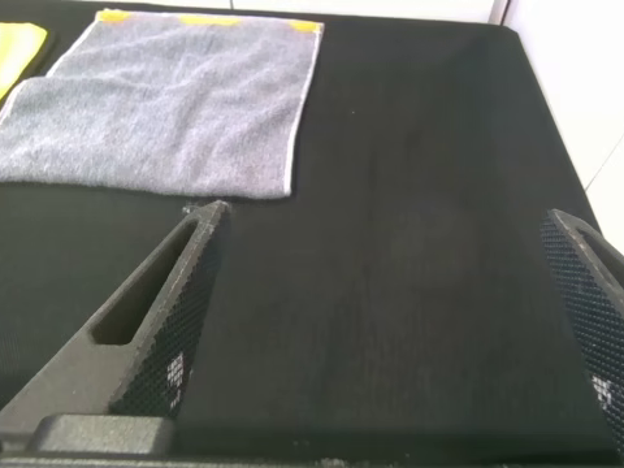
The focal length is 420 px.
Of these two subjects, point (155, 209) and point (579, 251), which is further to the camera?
point (155, 209)

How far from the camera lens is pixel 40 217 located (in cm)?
40.9

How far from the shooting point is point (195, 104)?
1.629 ft

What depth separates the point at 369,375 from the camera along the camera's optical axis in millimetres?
301

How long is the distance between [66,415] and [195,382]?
0.831 feet

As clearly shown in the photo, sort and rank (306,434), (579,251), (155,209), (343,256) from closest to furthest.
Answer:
(579,251)
(306,434)
(343,256)
(155,209)

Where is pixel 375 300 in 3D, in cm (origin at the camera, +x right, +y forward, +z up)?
(5.2, 33.8, -5.4)

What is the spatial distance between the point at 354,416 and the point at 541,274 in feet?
0.658

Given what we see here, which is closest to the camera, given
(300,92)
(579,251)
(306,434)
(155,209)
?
(579,251)

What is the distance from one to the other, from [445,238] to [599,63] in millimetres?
242

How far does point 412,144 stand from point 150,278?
15.85 inches

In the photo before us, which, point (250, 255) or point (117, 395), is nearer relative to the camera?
point (117, 395)

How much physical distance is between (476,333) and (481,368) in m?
0.028

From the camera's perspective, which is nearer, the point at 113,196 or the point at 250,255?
the point at 250,255

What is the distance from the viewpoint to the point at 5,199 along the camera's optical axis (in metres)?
0.426

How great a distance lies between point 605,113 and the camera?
38.7cm

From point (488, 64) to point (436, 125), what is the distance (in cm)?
16.5

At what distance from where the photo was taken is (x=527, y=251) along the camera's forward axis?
362 mm

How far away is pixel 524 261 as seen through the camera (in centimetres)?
35.6

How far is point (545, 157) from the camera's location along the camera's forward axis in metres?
0.438

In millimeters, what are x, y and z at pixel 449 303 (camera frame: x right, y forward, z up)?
(112, 334, -57)

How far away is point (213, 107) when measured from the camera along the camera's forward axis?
49.5 cm

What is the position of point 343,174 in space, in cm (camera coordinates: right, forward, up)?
(3.3, 43.0, 6.0)
